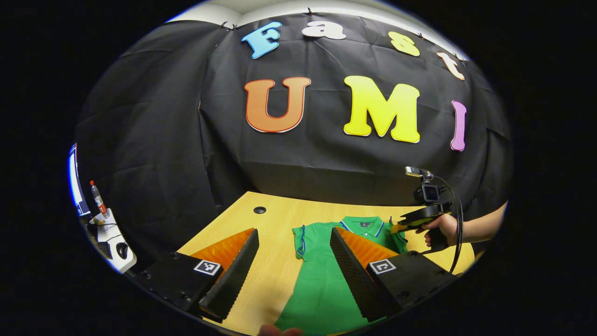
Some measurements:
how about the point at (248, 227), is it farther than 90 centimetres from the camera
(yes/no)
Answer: No
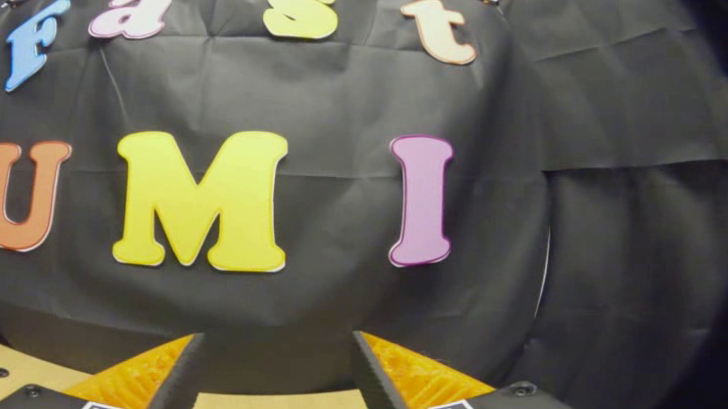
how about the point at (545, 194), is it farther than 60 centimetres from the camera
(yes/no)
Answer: Yes
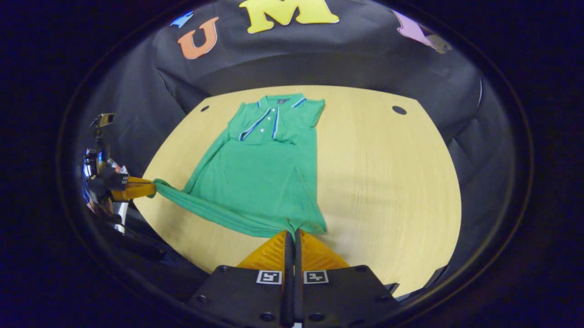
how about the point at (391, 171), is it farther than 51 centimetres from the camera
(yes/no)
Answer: No
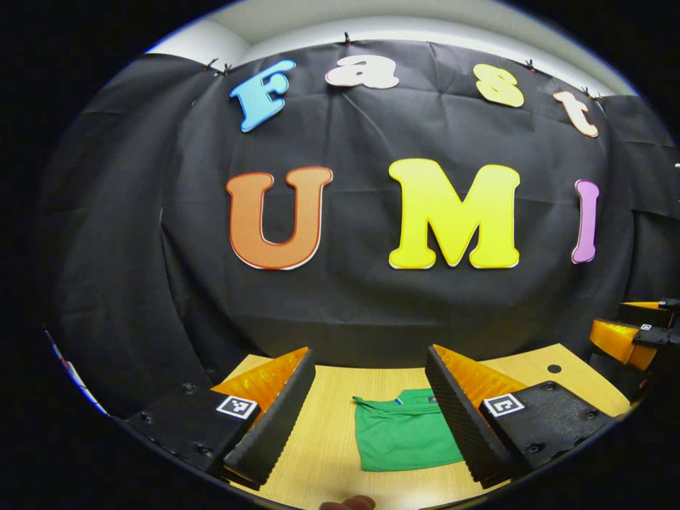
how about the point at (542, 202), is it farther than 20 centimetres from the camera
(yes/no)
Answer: Yes
